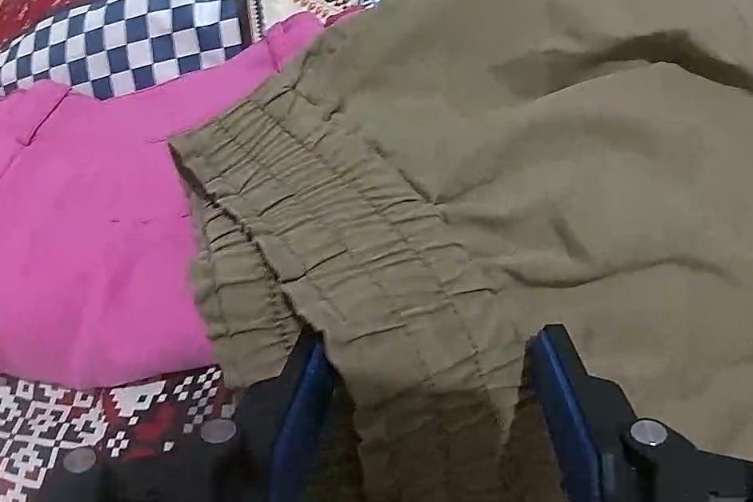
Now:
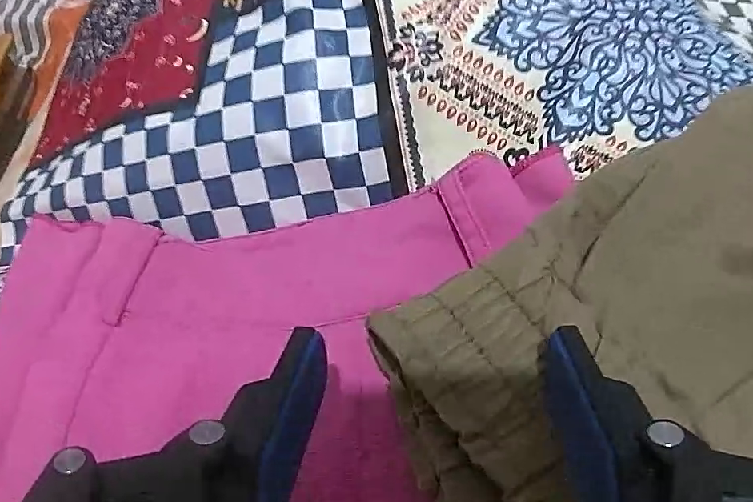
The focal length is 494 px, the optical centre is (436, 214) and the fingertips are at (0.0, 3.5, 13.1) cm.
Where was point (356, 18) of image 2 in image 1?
out of view
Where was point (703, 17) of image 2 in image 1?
out of view
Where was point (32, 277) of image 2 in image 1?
out of view
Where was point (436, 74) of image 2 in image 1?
out of view
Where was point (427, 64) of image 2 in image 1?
out of view
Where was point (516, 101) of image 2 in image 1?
out of view
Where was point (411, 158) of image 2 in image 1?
[257, 26]
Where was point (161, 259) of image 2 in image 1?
[67, 105]
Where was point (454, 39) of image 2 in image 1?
out of view
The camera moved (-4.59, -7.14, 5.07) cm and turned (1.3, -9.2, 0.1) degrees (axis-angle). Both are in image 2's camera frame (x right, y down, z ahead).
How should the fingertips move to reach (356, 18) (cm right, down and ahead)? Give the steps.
Same point in image 1: out of view, so can't triangulate
Depth by eye ≈ 20.7 cm
Right of the camera ≈ -3.6 cm
Down from the camera ≈ -8.8 cm
Offset = (right, down, depth) - fingertips = (-3.6, -8.8, 20.7) - (0.0, 3.5, 13.1) = (-3.6, -12.3, 7.6) cm
Between the fingers? no
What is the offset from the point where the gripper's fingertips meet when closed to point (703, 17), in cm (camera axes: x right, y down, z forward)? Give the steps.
Same point in image 1: out of view, so can't triangulate
Depth by eye ≈ 19.6 cm
Right of the camera ≈ 12.7 cm
Down from the camera ≈ -9.4 cm
Offset = (right, down, depth) - fingertips = (12.7, -9.4, 19.6) - (0.0, 3.5, 13.1) = (12.7, -12.9, 6.5) cm
Between the fingers? no
